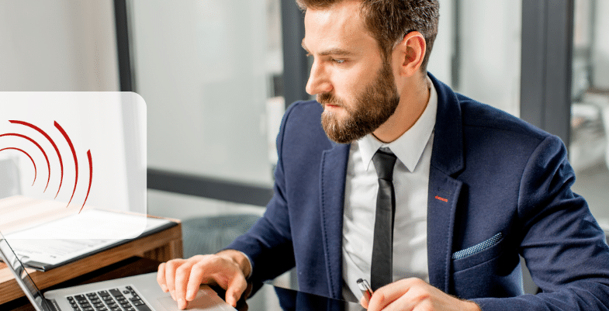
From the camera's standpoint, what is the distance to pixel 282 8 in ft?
8.27

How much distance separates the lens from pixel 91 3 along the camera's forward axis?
3.09m

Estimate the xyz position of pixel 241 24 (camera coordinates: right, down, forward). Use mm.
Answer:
(-294, -613, 2742)

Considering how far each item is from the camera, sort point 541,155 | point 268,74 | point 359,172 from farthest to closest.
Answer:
point 268,74, point 359,172, point 541,155

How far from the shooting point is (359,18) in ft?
3.78

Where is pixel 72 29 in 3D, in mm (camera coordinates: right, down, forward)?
(-1188, -648, 3010)

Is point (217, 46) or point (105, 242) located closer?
point (105, 242)

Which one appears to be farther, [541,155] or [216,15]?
[216,15]

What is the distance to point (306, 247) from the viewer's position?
53.3 inches

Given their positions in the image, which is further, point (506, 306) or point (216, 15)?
point (216, 15)

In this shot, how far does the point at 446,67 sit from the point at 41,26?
196 cm

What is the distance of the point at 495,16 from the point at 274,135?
1132 mm

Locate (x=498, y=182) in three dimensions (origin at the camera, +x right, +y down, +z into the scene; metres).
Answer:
(0.38, 0.05, 1.14)

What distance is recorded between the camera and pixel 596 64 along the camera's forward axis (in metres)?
1.91

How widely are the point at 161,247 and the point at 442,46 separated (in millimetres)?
1300

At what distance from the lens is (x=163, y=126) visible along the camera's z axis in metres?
3.15

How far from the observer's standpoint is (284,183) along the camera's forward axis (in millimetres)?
1457

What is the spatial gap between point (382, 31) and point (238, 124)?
1.74 m

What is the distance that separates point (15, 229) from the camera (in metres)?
1.33

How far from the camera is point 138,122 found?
1.47 meters

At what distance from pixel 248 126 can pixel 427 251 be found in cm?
171

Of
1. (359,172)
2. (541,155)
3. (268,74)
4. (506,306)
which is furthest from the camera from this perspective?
(268,74)

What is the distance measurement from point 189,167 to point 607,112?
6.51 feet
